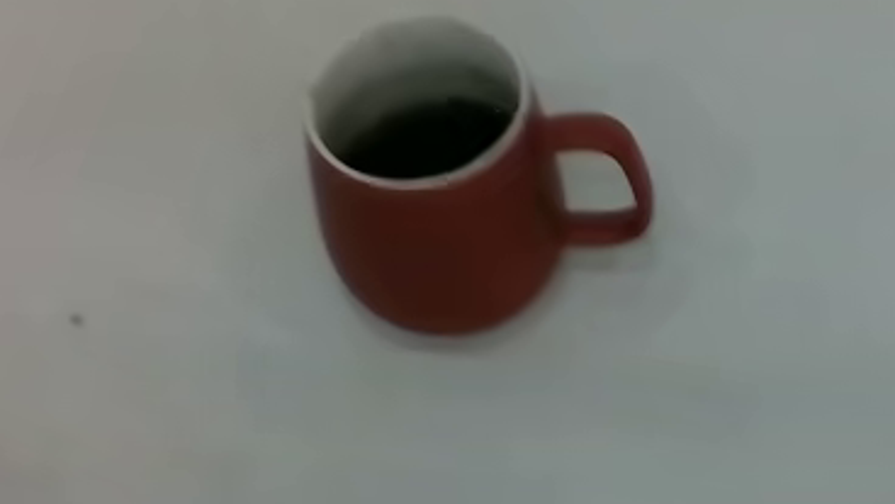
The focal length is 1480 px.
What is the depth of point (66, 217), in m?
0.607
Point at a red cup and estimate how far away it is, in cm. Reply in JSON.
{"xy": [434, 217], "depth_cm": 50.6}
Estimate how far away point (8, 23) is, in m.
0.664
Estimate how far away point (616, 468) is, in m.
0.542
